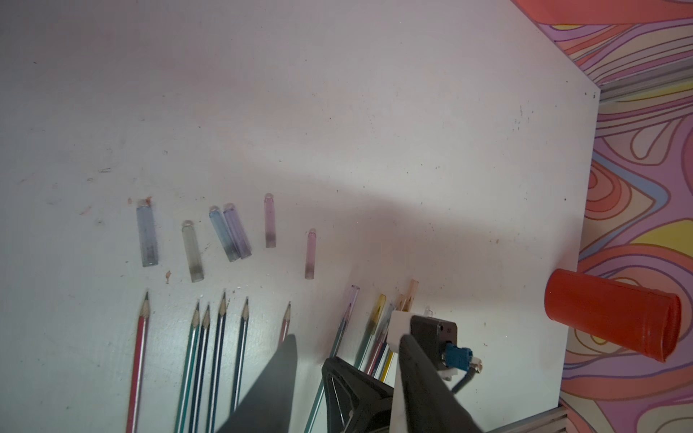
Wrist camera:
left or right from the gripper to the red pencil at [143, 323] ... Left
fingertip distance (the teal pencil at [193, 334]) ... 8 in
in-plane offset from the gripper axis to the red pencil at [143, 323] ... Left by 7 in, down by 3 in
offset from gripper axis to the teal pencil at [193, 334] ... Left by 6 in, down by 4 in
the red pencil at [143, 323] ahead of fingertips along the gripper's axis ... 3 in
